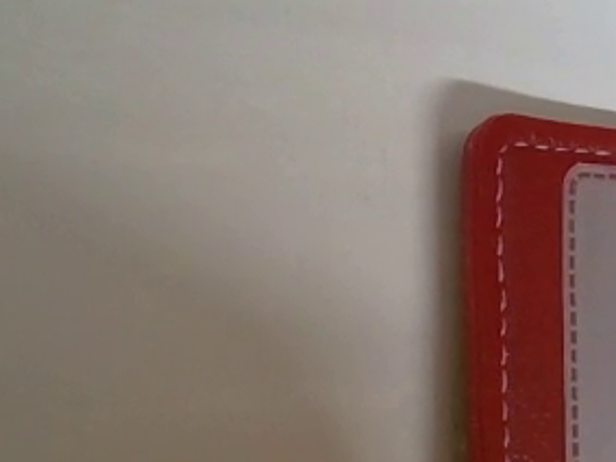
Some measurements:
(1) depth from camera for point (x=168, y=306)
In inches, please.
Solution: 3.4in
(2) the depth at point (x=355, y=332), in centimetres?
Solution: 9.2cm
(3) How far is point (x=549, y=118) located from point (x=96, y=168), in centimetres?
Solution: 5.2cm
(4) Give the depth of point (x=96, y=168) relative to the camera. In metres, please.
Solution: 0.086m
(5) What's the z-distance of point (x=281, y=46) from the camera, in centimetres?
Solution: 9.3cm
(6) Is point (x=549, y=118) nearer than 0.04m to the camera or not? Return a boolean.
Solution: false
